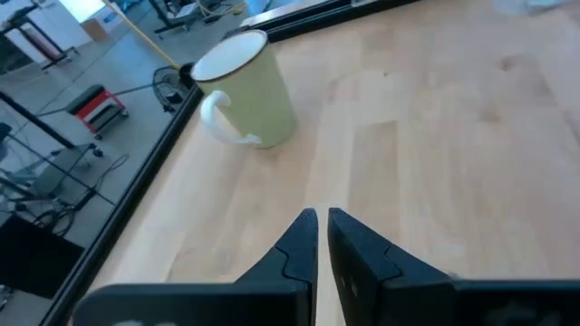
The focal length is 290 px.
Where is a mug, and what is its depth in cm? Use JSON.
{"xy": [236, 76], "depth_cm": 29.8}
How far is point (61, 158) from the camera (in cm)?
252.2
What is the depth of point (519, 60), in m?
0.314
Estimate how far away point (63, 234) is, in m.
1.970
